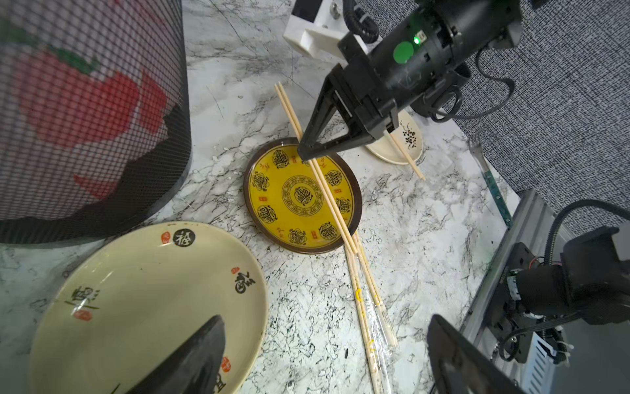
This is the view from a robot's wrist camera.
Q: how far are the fingertips from the yellow patterned plate at (x=269, y=211) in centimeters?

Approx. 17.2cm

How far should the hand move laterally to line up with the cream plate at (x=136, y=290) in centimeters?

Left: 15.3cm

